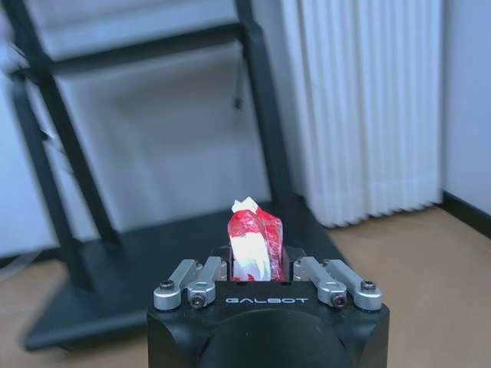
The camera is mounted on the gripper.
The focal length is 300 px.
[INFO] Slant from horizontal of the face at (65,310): 1 degree
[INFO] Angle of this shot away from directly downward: 69 degrees
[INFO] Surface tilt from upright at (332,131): 2 degrees
